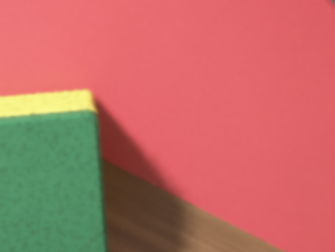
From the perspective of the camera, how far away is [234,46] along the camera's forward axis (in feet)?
0.427

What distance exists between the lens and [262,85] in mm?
135

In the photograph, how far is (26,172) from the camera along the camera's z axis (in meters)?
0.091

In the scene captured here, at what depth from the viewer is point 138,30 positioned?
12.3 cm

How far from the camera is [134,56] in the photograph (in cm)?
12.5

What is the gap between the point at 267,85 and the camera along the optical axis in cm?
13.5
